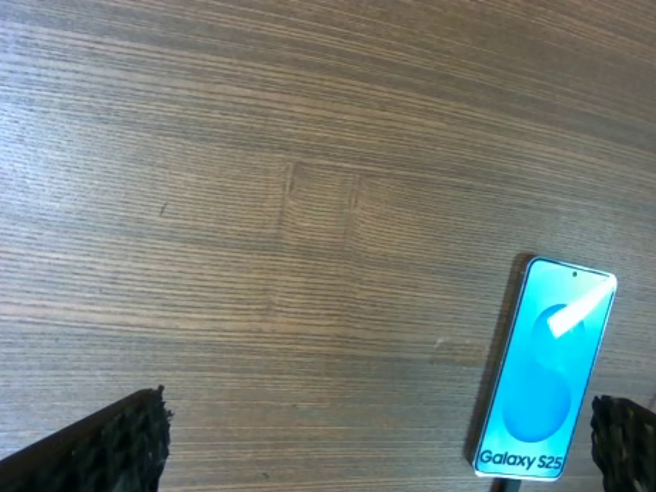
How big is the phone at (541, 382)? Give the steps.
True size: about 14.5 cm
Edges: (516, 476), (574, 265)
Size in the image = sqrt((574 - 516)^2 + (476 - 265)^2) = 219 px
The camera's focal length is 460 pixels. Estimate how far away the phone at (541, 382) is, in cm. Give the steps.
Distance = focal length * true size / size in the image = 460 * 14.5 / 219 = 30.5 cm
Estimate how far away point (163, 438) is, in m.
0.095
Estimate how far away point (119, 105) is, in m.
0.220
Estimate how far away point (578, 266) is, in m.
0.296
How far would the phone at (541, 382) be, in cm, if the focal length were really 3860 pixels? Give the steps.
Distance = focal length * true size / size in the image = 3860 * 14.5 / 219 = 255.6 cm
